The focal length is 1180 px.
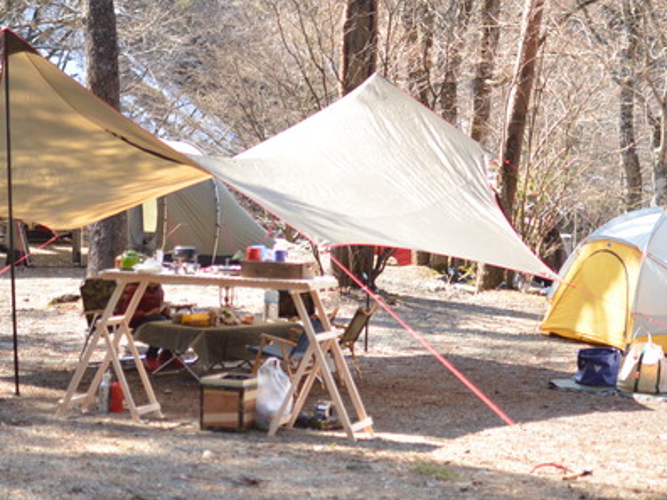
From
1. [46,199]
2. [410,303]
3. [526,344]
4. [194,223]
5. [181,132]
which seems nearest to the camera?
[46,199]

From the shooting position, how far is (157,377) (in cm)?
904

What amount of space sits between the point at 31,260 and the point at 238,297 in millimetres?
5538

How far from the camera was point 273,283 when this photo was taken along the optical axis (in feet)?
22.6

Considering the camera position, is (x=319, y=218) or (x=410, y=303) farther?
(x=410, y=303)

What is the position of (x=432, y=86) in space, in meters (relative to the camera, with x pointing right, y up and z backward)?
(1.34, 2.22, -16.02)

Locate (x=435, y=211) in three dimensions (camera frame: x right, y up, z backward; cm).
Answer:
(70, 27, -809)

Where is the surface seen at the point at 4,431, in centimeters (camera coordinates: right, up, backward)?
(-180, -100, -649)

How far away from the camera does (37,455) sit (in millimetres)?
5834

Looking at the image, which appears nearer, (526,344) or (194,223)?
(526,344)

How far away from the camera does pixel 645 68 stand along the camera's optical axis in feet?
61.5

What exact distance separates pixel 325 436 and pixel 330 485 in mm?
1463

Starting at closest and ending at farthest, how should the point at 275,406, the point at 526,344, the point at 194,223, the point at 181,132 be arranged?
the point at 275,406 < the point at 526,344 < the point at 194,223 < the point at 181,132

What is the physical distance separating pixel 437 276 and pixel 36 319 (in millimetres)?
6529

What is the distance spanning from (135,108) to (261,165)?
17820 mm

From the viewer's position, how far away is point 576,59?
17.2m

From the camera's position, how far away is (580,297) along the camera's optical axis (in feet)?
38.2

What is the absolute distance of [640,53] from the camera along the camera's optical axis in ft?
70.0

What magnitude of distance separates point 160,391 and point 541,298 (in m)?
7.51

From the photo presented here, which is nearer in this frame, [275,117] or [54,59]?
[275,117]

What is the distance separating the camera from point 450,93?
16.9m

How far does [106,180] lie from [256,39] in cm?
1270

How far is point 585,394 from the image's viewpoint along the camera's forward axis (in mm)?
8752
